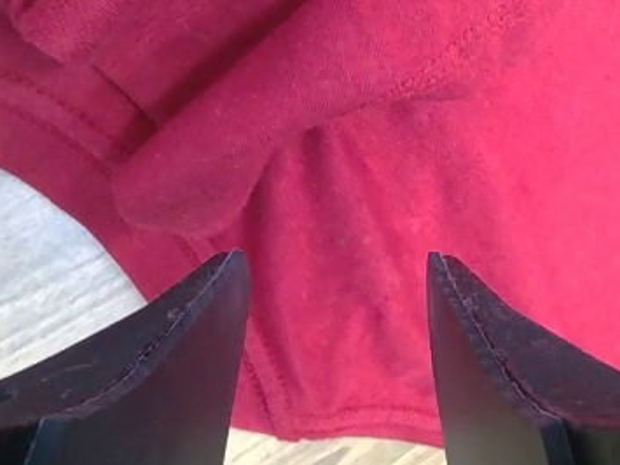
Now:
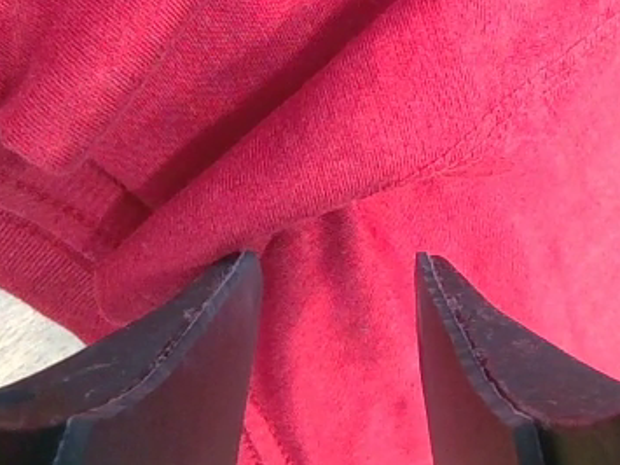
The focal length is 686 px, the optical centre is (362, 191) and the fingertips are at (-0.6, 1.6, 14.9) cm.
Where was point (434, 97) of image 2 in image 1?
[404, 27]
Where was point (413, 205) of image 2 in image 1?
[386, 125]
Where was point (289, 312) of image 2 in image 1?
[273, 221]
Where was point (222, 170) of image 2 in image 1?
[223, 88]
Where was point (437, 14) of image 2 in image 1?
out of view
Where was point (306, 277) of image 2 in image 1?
[289, 190]
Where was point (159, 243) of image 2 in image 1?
[170, 152]
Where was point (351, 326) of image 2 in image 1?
[330, 238]
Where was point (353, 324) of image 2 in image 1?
[332, 237]
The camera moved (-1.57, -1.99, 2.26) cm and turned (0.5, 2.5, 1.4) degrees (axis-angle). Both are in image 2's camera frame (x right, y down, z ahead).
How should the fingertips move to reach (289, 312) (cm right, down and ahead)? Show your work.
In image 1: (273, 221)
Lens distortion: small
With the camera's turn undone = (273, 221) rotated by (-0.5, -2.5, -1.4) degrees = (243, 230)
Parallax in y = 230 − 312 = -82 px
Pixels from centre = 230 − 191 = 39 px
Depth = (focal length × move down − pixels from centre × move ahead) ÷ parallax = (686 × (-1.99) − 39 × 2.26) ÷ (-82) = (-1365.14 − 88.14) ÷ (-82) = -1453.28 ÷ (-82) = 17.7 cm
Right of the camera = (x − centre x) × depth ÷ focal length = (289 − 362) × 17.7 ÷ 686 = -1.9 cm
Down from the camera = (y − centre y) × depth ÷ focal length = (312 − 191) × 17.7 ÷ 686 = 3.1 cm
Offset = (right, down, depth) − fingertips = (-1.9, 3.1, 17.7) − (-0.6, 1.6, 14.9) = (-1.3, 1.5, 2.8) cm
Would the fingertips close on that exact spot? no
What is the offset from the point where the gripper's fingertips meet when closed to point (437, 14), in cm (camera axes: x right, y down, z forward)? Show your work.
In image 1: out of view, so can't triangulate
Depth ≈ 13.3 cm
Right of the camera = (x − centre x) × depth ÷ focal length = (437 − 362) × 13.3 ÷ 686 = 1.5 cm
Down from the camera = (y − centre y) × depth ÷ focal length = (14 − 191) × 13.3 ÷ 686 = -3.4 cm
Offset = (right, down, depth) − fingertips = (1.5, -3.4, 13.3) − (-0.6, 1.6, 14.9) = (2.1, -5.0, -1.6) cm
Would the fingertips close on that exact spot? no
